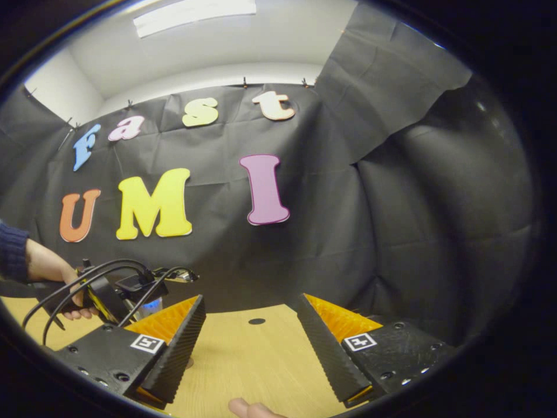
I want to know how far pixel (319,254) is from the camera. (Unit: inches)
Somewhere near 27.0in.
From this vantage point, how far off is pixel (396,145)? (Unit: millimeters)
Estimated at 538mm.
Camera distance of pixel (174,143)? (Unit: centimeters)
Around 76.4cm.
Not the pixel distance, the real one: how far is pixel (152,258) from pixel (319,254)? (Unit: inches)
About 25.3in, straight-line.
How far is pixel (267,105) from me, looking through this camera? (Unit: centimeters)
89.4cm from the camera.
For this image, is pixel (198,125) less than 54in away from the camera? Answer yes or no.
Yes.
